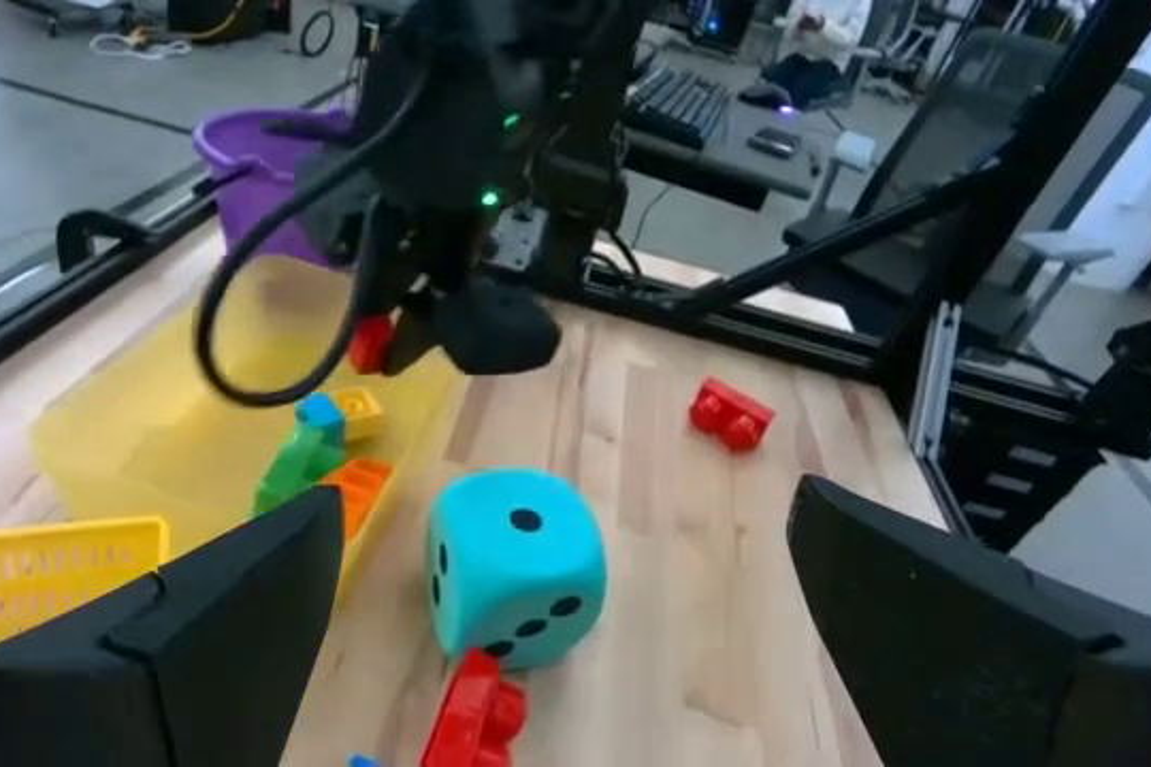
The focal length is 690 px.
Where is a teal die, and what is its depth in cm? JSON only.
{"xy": [514, 542], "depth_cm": 34.4}
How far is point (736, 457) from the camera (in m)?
0.57
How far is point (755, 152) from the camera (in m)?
1.12
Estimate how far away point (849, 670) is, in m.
0.09
